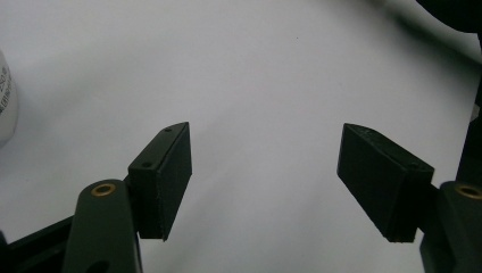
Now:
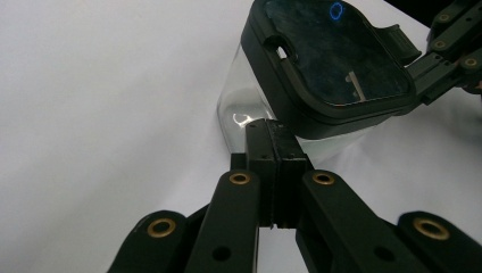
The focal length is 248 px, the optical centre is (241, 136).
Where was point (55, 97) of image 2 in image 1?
[101, 10]
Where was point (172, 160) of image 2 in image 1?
[177, 64]
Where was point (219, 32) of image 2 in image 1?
out of view
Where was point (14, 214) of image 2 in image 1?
[68, 73]
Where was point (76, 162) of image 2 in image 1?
[110, 52]
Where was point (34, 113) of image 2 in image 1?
[86, 17]
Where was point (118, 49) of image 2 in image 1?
out of view
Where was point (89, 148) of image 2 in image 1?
[120, 45]
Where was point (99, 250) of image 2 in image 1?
[118, 105]
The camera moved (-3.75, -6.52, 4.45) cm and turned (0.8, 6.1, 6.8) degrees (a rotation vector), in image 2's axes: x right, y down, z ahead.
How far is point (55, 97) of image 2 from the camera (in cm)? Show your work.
Match in image 1: (101, 10)
Lens distortion: small
Without the rotation = (101, 10) rotated by (-0.8, -6.1, -6.8) degrees = (50, 25)
Shift in y = 25 − 97 = -72 px
Pixels from centre = 25 − 136 = -111 px
Depth = (focal length × move down − pixels from centre × move ahead) ÷ shift = (248 × (-6.52) − (-111) × 4.45) ÷ (-72) = (-1616.96 − (-493.95)) ÷ (-72) = -1123.01 ÷ (-72) = 15.6 cm
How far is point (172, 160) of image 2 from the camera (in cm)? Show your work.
Match in image 1: (177, 64)
Lens distortion: small
Without the rotation = (177, 64) rotated by (-0.8, -6.1, -6.8) degrees = (140, 75)
Shift in y = 75 − 160 = -85 px
Pixels from centre = 75 − 136 = -61 px
Depth = (focal length × move down − pixels from centre × move ahead) ÷ shift = (248 × (-6.52) − (-61) × 4.45) ÷ (-85) = (-1616.96 − (-271.45)) ÷ (-85) = -1345.51 ÷ (-85) = 15.8 cm
